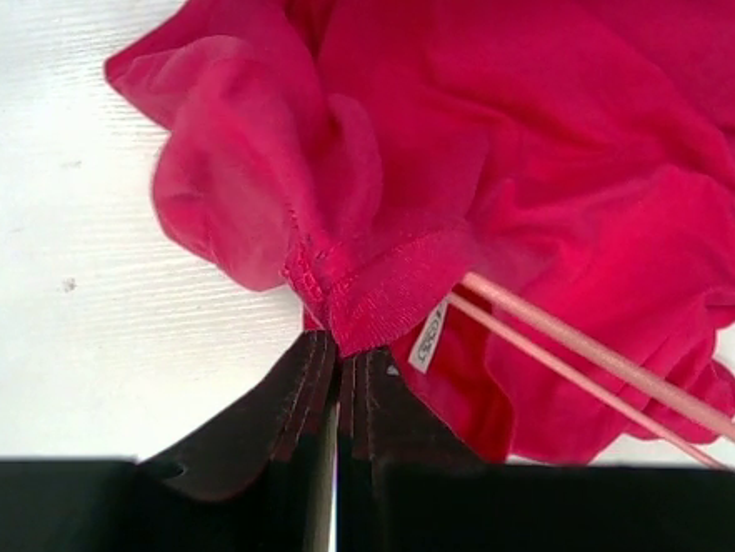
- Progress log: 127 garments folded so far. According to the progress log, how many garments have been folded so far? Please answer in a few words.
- 127 garments.
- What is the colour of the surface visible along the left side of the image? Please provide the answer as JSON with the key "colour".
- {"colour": "white"}
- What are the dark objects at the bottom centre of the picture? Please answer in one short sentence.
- They are the jaws of the gripper.
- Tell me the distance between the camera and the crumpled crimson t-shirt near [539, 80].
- 35.8 cm
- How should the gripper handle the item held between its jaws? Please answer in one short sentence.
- It should keep a firm but gentle hold and lift slowly, so that the fabric neither slips nor is pulled out of shape.
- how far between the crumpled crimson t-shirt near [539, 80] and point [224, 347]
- 23.3 cm
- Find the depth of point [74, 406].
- 37.9 cm
